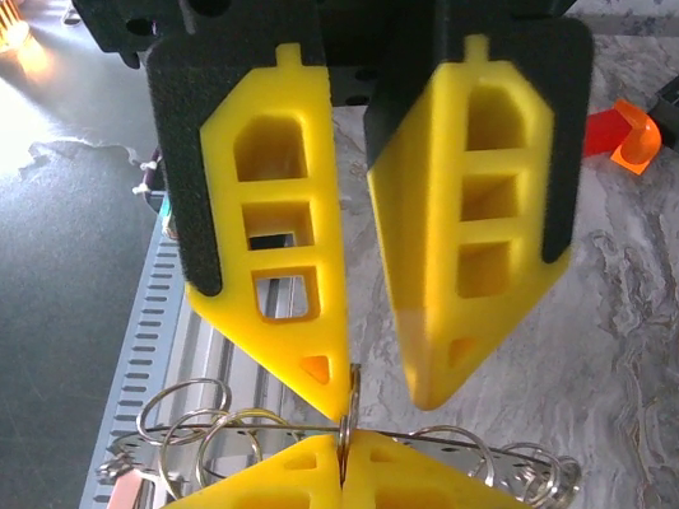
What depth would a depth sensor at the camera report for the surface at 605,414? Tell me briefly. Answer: Roughly 36.4 centimetres.
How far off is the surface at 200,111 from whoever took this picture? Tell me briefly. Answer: Somewhere near 7.3 centimetres.
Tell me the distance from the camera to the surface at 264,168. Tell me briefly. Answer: 9.0 centimetres from the camera.
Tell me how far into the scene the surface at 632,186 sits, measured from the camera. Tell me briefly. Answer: Somewhere near 48.3 centimetres.
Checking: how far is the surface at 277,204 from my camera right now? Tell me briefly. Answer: Estimated at 7.9 centimetres.
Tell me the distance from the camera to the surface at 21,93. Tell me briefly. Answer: Around 54.0 centimetres.
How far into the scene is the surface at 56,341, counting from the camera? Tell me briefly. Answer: It's 38.8 centimetres away.
